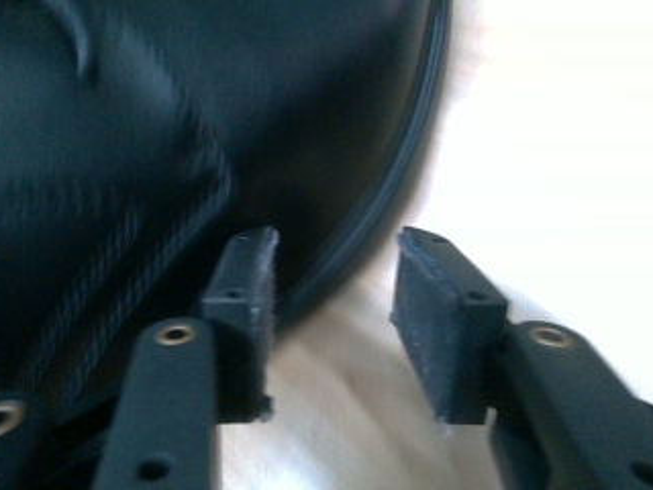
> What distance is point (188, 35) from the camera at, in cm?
That's 11.2 centimeters.
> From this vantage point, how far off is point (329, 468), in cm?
Close to 11.9 centimeters.
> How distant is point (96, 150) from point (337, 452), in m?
Straight line: 0.100 meters.
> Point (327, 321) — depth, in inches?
Roughly 4.8 inches from the viewpoint.
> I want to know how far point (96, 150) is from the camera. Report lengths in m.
Somewhere near 0.104 meters.
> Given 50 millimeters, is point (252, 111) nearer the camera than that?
No
